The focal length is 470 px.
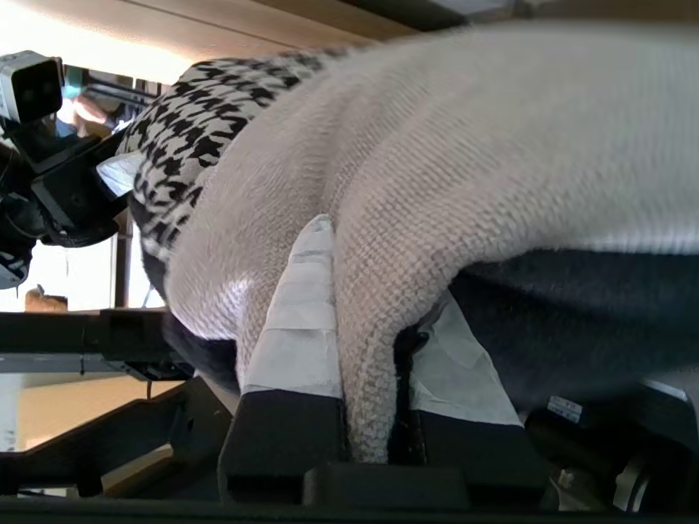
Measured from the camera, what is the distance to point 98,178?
36.4 cm

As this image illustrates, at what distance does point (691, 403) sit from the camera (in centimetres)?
51.7

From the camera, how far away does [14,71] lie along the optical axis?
0.321 meters

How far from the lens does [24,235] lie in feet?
1.345
